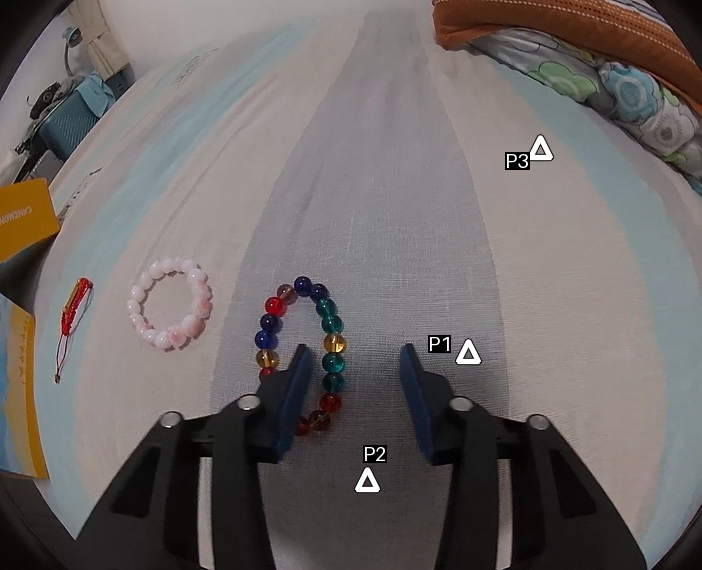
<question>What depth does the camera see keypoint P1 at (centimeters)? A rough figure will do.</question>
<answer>Around 12 centimeters.</answer>
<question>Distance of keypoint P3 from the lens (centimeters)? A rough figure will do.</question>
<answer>It's roughly 20 centimeters from the lens.</answer>
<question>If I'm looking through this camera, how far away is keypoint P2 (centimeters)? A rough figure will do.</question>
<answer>10 centimeters from the camera.</answer>
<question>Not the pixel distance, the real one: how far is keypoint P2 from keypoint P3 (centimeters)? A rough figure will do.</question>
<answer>Around 31 centimeters.</answer>
